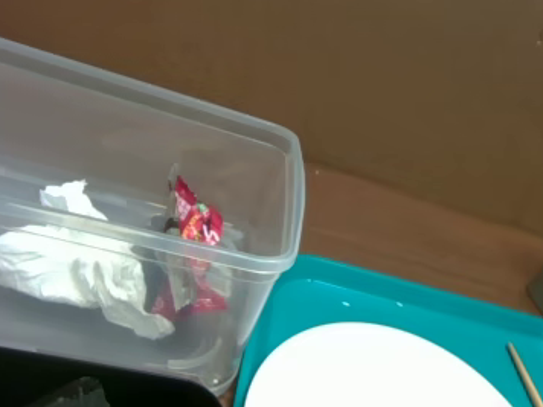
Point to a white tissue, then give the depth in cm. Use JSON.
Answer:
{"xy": [73, 267], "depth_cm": 29.8}

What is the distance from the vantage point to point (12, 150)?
0.411 metres

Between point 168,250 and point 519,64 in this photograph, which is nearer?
point 168,250

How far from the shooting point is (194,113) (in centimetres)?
38.2

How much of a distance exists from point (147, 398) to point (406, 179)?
45.8 cm

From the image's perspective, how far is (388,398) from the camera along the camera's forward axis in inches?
12.01

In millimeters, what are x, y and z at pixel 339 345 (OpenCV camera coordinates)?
(45, 94, 322)

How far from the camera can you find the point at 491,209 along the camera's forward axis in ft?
2.039

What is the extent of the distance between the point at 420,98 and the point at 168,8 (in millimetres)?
292

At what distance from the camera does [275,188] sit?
36.7 cm

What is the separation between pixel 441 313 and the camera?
408mm

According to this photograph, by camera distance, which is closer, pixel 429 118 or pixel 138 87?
pixel 138 87

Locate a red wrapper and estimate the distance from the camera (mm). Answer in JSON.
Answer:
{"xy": [197, 224], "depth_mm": 387}

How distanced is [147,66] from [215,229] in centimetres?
27.5

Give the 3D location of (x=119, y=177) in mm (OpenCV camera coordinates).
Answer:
(-117, -20, 415)

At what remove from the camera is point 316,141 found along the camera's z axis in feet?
1.989

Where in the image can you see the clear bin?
[272, 230]

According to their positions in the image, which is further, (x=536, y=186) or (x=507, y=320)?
(x=536, y=186)

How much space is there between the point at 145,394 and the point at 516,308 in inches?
14.71

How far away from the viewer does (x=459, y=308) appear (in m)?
0.409
